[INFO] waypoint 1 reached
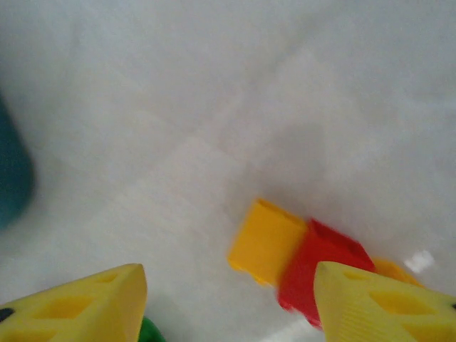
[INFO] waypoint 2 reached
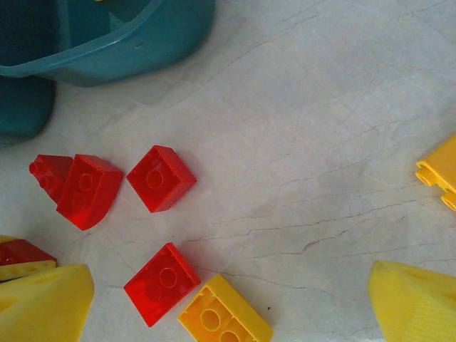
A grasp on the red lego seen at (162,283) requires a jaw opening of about 3.1 centimeters.
